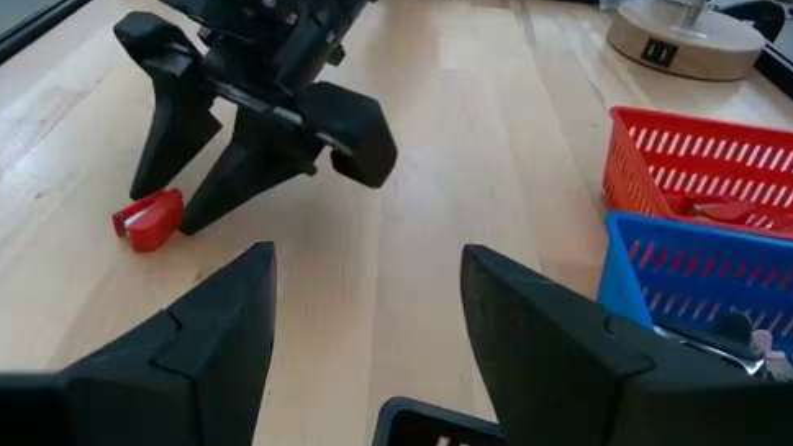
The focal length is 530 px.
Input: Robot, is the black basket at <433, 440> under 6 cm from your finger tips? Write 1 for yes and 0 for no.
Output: 0
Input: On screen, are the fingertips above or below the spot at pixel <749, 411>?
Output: above
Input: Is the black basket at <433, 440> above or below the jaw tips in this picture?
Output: below
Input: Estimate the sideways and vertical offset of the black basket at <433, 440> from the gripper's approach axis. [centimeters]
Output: right 2.5, down 8.4
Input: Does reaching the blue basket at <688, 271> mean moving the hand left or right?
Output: right
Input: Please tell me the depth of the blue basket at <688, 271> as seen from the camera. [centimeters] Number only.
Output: 25.7
